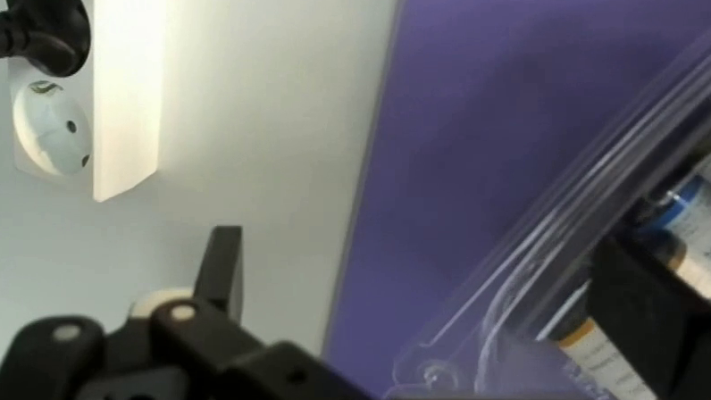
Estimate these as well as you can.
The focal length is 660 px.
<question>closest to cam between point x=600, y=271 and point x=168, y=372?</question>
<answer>Point x=168, y=372</answer>
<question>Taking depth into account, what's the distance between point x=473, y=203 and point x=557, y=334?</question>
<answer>Approximately 2.1 inches</answer>
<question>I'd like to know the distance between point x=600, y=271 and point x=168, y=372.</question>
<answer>Approximately 4.2 inches</answer>
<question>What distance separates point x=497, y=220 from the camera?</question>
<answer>Approximately 9.5 inches</answer>
